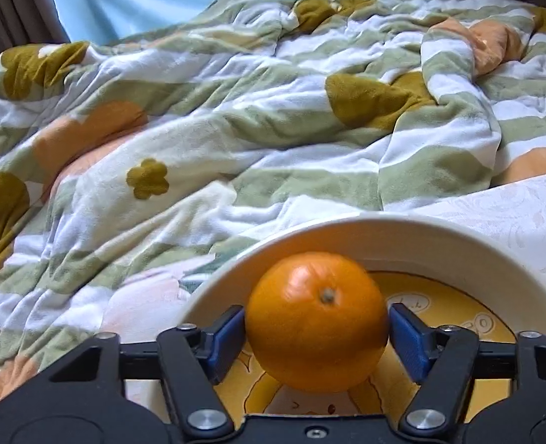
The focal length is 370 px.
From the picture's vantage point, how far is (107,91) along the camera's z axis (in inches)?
23.52

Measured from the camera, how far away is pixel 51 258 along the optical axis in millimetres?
507

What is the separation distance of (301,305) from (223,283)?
5.5cm

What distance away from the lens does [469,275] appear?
0.509 feet

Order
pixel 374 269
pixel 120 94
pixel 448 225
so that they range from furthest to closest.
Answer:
pixel 120 94, pixel 374 269, pixel 448 225

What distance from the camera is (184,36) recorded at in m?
0.682

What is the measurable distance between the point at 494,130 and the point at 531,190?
272 mm

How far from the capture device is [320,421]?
61mm

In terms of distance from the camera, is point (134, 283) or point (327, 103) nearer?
point (134, 283)

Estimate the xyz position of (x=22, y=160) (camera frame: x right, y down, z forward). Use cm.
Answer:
(-48.0, -11.7, 58.1)

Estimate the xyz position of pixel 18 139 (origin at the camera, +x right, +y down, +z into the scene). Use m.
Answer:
(-0.575, -0.183, 0.670)

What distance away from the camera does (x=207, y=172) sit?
1.727 feet

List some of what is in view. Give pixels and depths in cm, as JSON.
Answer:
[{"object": "cream bowl", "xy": [415, 228], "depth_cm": 16.4}, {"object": "orange", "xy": [317, 320], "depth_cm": 11.9}]

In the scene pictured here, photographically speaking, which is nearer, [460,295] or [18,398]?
[18,398]

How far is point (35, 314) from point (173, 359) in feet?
1.636

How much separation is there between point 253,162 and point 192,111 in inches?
7.77

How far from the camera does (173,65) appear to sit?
0.643m

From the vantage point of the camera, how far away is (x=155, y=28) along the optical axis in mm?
1152
